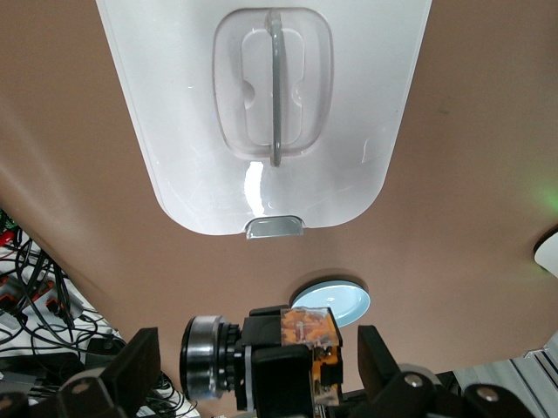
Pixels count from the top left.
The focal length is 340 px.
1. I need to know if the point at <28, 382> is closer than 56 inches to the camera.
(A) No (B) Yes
B
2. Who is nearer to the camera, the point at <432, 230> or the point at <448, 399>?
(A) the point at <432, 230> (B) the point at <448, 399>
B
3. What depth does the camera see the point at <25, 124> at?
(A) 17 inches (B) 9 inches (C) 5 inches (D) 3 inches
A
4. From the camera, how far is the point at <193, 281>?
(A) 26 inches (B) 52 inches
A
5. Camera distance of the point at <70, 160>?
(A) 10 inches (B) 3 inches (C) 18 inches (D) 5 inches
C
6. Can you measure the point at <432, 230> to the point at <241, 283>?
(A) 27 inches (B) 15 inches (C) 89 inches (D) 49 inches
B
